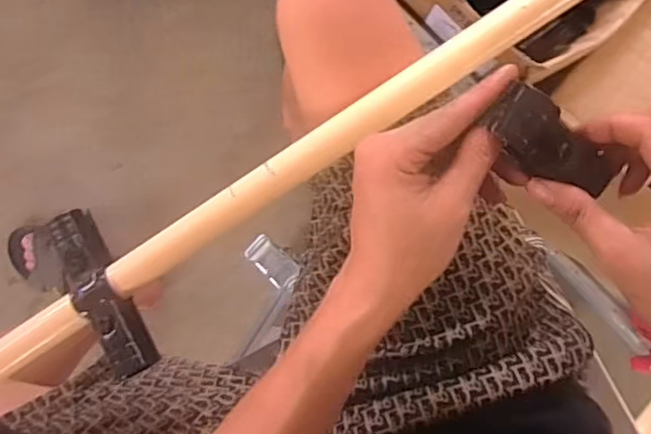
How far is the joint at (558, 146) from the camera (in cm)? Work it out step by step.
Edges: (498, 98), (600, 196)
Physical size ≈ 8.0 cm
Size in pixels = √((600 - 498)² + (196 - 98)²) = 141 px
Focal length ≈ 610 px
Distance from the camera = focal length · physical size / size in pixels = 610 · 8.0 / 141 = 34.6 cm
